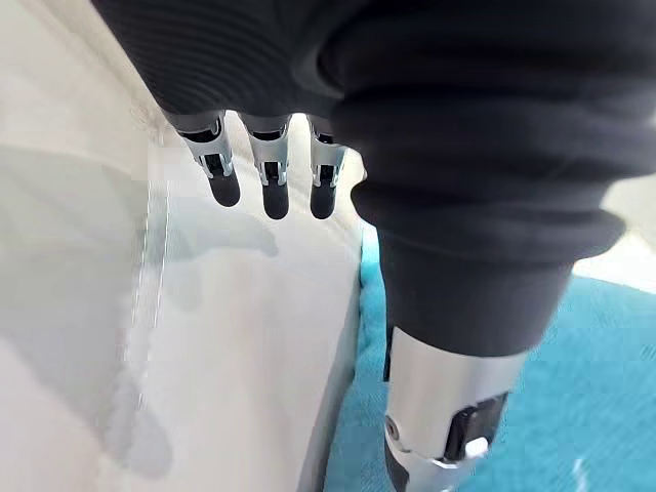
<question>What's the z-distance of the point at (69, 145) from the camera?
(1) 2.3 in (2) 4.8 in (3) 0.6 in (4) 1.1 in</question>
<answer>2</answer>
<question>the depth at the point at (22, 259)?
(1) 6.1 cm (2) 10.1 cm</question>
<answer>2</answer>
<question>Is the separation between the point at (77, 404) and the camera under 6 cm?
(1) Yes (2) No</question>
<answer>2</answer>
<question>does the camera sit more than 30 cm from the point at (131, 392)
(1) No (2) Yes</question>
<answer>1</answer>
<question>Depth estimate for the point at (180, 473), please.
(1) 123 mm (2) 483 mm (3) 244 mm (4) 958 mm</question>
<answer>1</answer>
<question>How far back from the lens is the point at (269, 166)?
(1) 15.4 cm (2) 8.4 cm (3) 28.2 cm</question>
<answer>1</answer>
